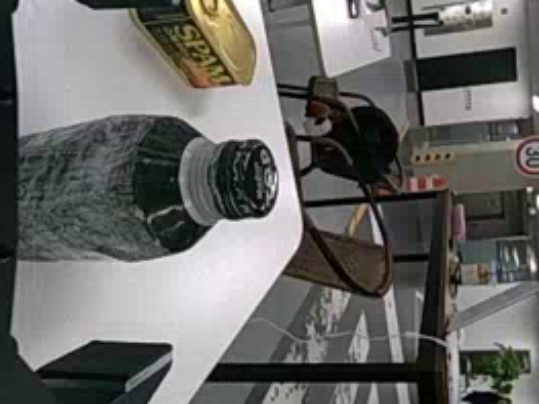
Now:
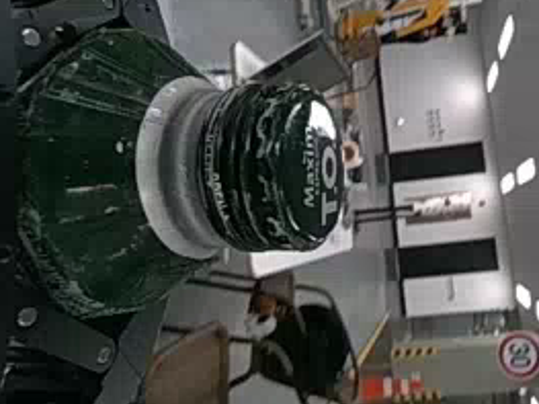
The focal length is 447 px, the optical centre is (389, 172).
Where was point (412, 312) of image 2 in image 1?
[430, 122]
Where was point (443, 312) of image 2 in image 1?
[460, 121]
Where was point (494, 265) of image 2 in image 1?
[512, 76]
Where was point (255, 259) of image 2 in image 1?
[325, 62]
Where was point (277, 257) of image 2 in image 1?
[339, 61]
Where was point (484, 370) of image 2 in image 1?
[498, 171]
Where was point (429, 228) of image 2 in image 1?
[447, 39]
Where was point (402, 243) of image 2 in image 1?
[420, 54]
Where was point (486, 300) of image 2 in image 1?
[502, 109]
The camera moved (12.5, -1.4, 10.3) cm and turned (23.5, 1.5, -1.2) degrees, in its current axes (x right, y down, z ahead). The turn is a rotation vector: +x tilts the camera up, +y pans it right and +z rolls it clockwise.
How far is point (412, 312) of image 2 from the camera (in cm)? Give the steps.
Same point in image 1: (430, 122)
Lens distortion: small
Without the rotation = (430, 122) rotated by (-23.5, -1.5, 1.2) degrees = (419, 310)
Parallax in x = 419 - 412 = 7 px, too small to triangulate
Estimated depth ≈ 750.5 cm
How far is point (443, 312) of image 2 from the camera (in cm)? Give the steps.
Same point in image 1: (460, 121)
Lens distortion: small
Without the rotation = (460, 121) rotated by (-23.5, -1.5, 1.2) degrees = (450, 310)
Parallax in x = 450 - 443 = 7 px, too small to triangulate
Estimated depth ≈ 747.8 cm
